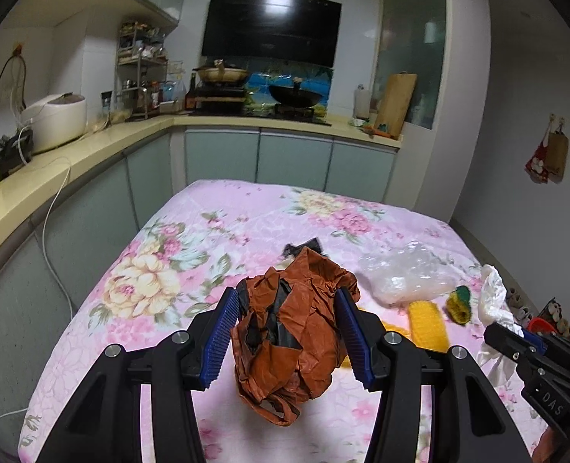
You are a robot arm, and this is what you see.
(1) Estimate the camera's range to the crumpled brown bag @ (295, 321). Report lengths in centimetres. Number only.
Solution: 9
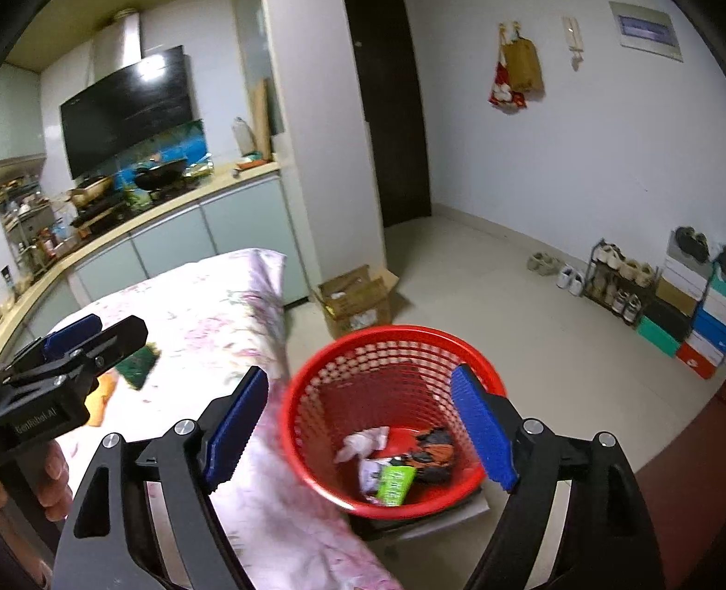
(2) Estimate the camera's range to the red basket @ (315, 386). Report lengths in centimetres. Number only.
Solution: 28
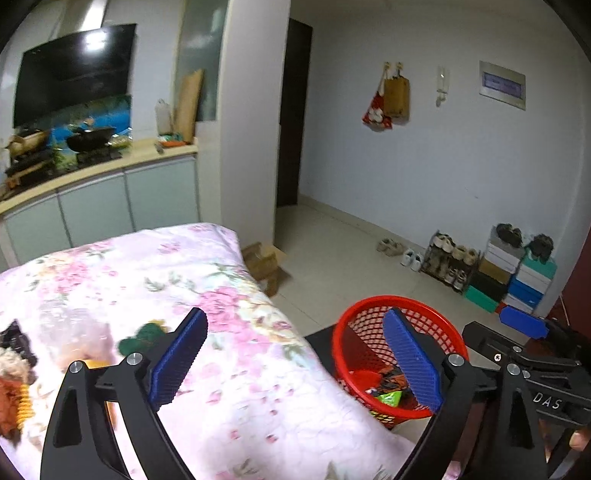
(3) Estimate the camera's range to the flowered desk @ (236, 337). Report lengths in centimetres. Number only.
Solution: 24
